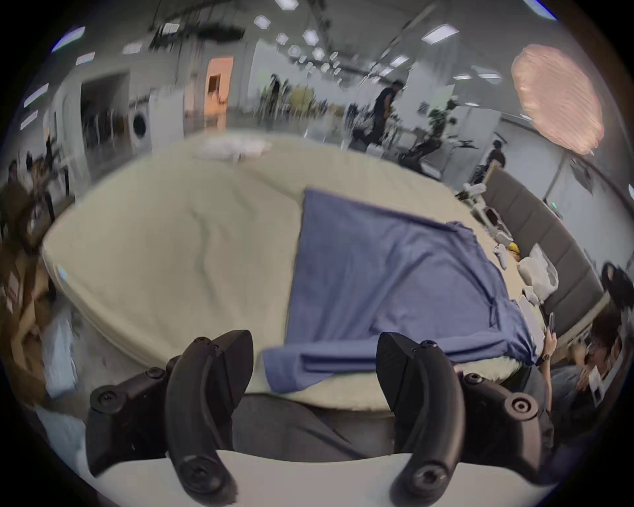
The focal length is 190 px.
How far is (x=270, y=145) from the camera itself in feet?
2.197

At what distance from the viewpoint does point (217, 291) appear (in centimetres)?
21.4

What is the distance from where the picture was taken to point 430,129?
2.067 metres

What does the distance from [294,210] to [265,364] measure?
0.945 feet

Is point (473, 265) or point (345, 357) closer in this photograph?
point (345, 357)

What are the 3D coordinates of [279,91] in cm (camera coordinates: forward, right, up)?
(430.9, -118.0, 510.4)

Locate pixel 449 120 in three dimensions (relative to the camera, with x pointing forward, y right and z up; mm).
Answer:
(1670, 1791, 1817)

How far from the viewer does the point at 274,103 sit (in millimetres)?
4493

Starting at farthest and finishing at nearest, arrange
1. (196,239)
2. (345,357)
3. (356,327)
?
(196,239) → (356,327) → (345,357)

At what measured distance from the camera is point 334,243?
325mm

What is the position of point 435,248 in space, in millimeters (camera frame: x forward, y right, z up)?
(404, 290, 15)

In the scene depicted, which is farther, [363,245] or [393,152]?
[393,152]

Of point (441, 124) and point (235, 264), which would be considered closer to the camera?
point (235, 264)

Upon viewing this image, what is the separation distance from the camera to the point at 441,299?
291 millimetres

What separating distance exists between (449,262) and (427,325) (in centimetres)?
22.2

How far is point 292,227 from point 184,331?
0.240 meters

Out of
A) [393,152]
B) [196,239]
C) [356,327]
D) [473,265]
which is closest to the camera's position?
[356,327]

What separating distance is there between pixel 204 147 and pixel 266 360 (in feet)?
2.379

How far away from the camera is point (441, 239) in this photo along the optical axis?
44.8 cm

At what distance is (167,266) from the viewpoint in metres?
0.215

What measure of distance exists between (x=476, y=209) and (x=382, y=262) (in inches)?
36.01

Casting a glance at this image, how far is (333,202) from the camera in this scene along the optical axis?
16.56 inches

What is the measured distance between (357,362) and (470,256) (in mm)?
491
